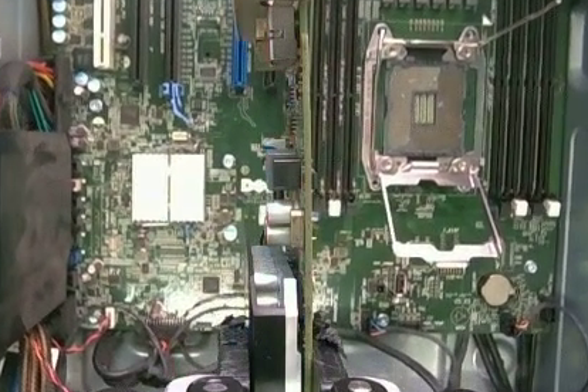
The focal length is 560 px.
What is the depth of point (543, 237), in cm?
35.7
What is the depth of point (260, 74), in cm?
34.5
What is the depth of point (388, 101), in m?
0.347
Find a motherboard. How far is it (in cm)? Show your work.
Pixel: (439, 31)
Endpoints: (73, 83), (563, 88)
Apparent span = √((563 - 73)² + (88 - 83)²) = 490 px
Actual span ≈ 30.4 cm
Depth = focal length · actual span / apparent span = 560 · 30.4 / 490 = 34.7 cm
